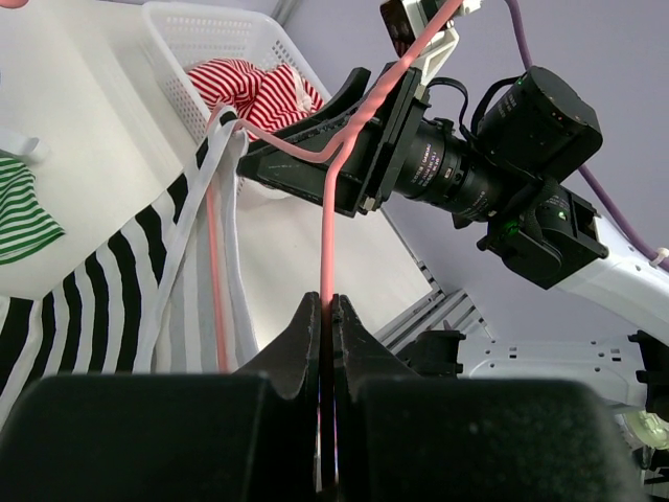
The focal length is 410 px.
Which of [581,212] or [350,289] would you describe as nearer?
[581,212]

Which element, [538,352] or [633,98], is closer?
[538,352]

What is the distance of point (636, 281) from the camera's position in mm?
334

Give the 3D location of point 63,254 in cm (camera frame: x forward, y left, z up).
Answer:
(46.2, 31.2, 0.0)

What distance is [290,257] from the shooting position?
646mm

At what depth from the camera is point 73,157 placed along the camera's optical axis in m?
0.522

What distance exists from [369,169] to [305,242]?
1.387 ft

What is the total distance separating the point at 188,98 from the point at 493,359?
53.1 centimetres

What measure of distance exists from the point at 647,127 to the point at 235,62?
0.606 metres

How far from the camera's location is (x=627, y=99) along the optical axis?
579mm

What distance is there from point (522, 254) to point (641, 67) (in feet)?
1.484

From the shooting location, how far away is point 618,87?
0.582 m

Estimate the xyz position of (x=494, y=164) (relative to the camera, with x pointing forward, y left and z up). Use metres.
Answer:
(0.300, -0.117, 0.066)

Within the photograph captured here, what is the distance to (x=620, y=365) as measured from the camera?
0.424m

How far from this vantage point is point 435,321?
2.509 ft

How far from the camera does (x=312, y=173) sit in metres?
0.266

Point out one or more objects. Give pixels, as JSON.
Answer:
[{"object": "pink hanger", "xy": [328, 225]}]

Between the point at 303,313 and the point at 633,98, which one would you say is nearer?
the point at 303,313
